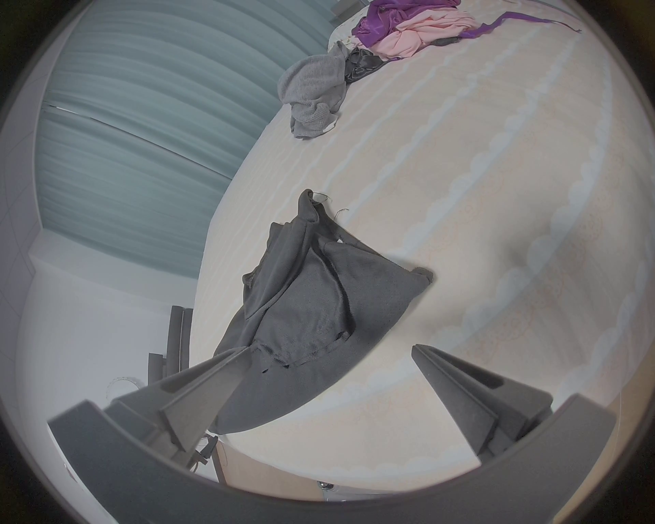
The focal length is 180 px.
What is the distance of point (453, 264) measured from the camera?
0.109 metres

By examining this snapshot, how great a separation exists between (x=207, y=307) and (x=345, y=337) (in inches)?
25.14

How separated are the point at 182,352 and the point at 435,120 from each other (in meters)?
2.552

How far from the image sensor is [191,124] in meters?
0.923

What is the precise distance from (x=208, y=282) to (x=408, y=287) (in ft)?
2.527

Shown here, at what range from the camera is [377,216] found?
0.167m

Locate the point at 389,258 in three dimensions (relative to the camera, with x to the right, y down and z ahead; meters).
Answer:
(0.053, -0.003, 0.147)

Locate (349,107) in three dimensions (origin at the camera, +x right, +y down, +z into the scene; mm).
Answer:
(42, -296, 272)

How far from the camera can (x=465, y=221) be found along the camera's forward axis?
0.356 feet

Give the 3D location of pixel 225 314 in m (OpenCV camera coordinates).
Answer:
(-0.256, 0.131, 0.397)

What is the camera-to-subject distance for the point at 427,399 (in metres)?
0.092

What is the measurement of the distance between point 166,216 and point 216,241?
4.409 ft

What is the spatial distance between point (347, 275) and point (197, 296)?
1.002 meters

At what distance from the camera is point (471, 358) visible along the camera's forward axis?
83 millimetres

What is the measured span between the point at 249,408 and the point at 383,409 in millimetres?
236

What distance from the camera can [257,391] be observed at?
217 mm

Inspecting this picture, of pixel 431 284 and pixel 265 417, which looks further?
pixel 265 417

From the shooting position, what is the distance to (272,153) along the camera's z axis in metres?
0.527

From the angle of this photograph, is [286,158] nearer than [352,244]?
No

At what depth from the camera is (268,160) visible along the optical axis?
520 millimetres

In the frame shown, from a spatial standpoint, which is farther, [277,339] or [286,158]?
[286,158]

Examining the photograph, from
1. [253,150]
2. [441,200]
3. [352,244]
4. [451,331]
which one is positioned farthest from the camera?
[253,150]

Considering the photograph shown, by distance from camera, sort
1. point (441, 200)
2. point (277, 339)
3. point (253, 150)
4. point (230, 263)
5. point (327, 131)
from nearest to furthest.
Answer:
point (441, 200)
point (277, 339)
point (327, 131)
point (230, 263)
point (253, 150)
